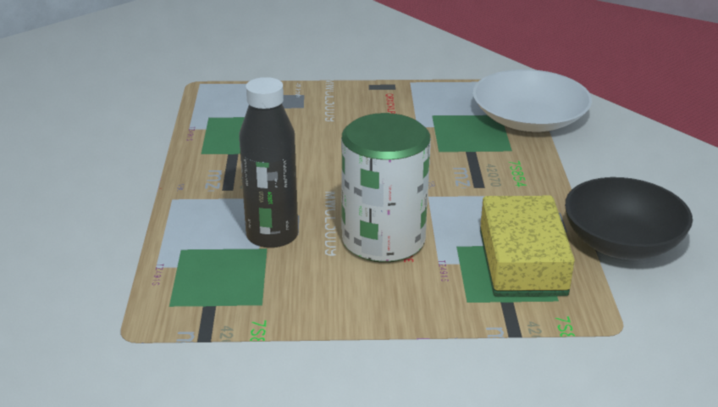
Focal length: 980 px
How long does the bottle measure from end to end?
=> around 15.0 cm
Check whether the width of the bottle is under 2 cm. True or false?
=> false
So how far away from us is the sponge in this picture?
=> around 80.2 cm
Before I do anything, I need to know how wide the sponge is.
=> around 7.6 cm
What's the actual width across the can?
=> around 7.2 cm
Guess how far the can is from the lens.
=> around 79.9 cm
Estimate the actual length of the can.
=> around 12.7 cm
